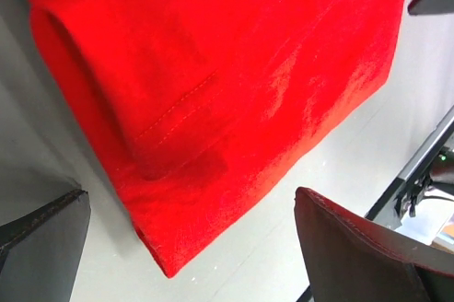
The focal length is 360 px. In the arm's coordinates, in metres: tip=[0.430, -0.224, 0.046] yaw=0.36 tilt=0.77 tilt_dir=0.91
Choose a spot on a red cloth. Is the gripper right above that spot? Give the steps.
Red cloth: pixel (205, 53)
Going straight down, the gripper lands at: (185, 195)
Gap right in the image: about -0.002 m
Gap up in the image: about 0.062 m
Image right, in the arm's axes = (cos(yaw), sin(yaw)) = (cos(0.36), sin(0.36)) = (0.936, 0.352)
Image up, in the arm's axes = (-sin(yaw), cos(yaw)) = (-0.352, 0.936)
Move = gap right * image right + gap up * image up = -0.002 * (0.936, 0.352) + 0.062 * (-0.352, 0.936) = (-0.024, 0.057) m
Goal = tip + move = (0.430, -0.224) + (-0.024, 0.057) = (0.406, -0.167) m
Distance to move = sqrt((-0.024)^2 + 0.057^2) = 0.062 m
Lined up (within 0.02 m)? 0.062 >= 0.02, so no
